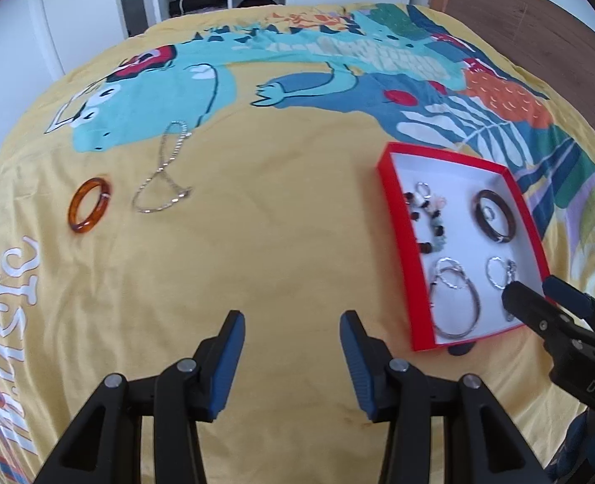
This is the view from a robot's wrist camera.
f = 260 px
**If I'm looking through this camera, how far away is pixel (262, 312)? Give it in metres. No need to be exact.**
0.20

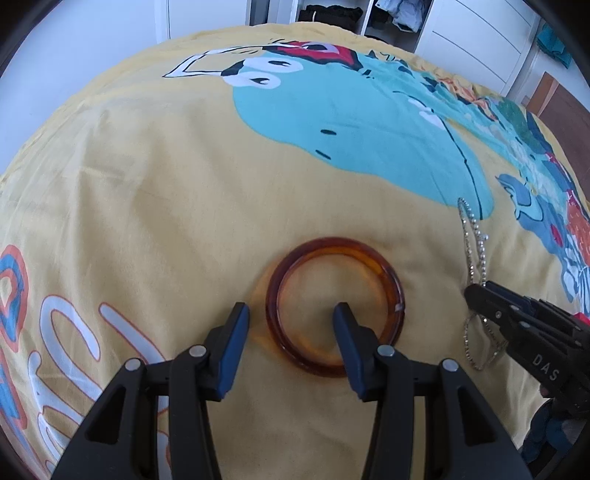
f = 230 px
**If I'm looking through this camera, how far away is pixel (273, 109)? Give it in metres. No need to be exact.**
0.18

